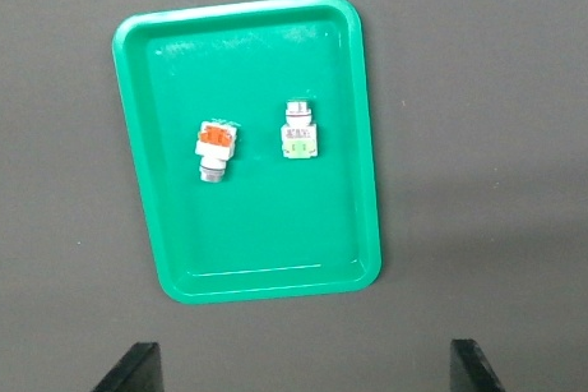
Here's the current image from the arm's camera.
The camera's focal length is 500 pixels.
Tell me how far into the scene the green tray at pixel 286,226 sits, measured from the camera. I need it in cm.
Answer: 59.3 cm.
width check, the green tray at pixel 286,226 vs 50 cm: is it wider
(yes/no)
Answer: No.
